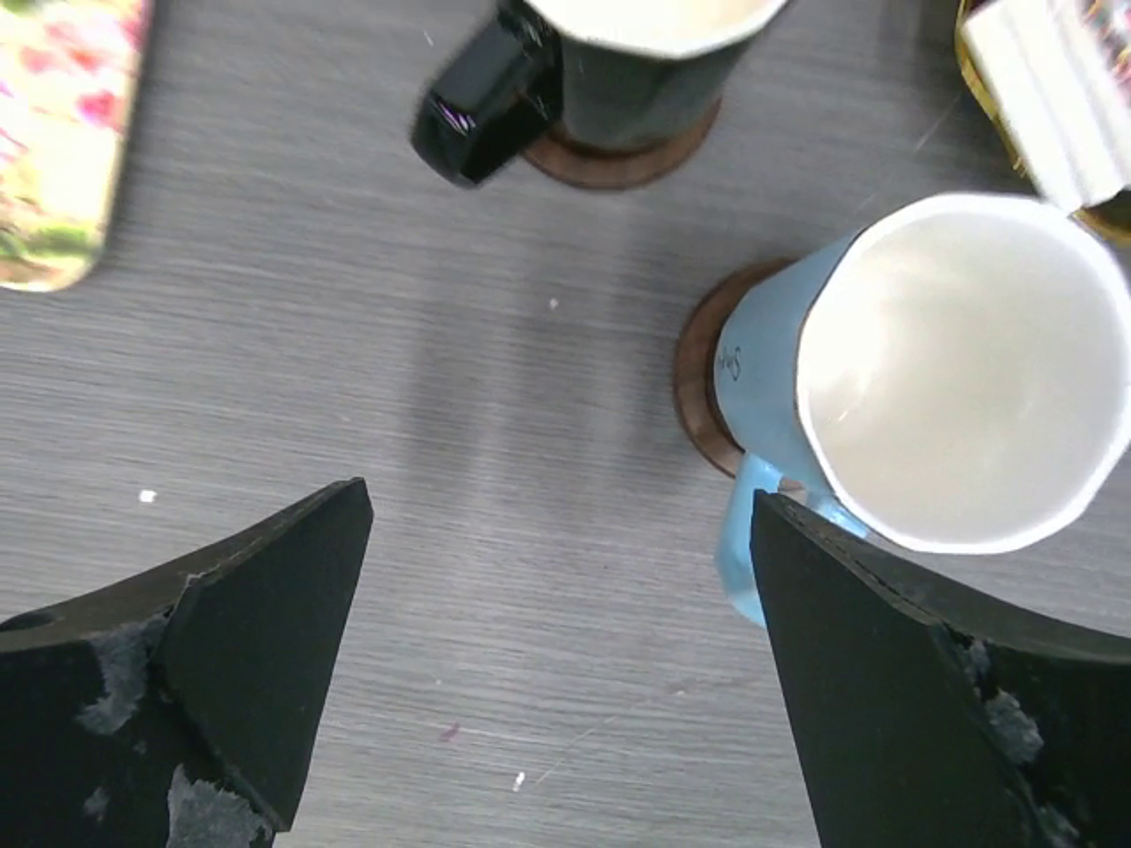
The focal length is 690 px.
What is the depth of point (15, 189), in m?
0.248
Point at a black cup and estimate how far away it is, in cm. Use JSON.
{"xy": [523, 78], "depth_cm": 16.1}
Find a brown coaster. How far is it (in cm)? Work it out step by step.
Position in the image: (578, 166)
Edge pixels: (538, 169), (704, 139)
Span in the image = √((704 - 538)² + (169 - 139)²) = 169 px
Real span ≈ 6.3 cm
Distance from the camera = focal length × real span / span in the image = 690 × 6.3 / 169 = 25.7 cm
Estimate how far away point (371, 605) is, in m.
0.272
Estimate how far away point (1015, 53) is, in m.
0.215
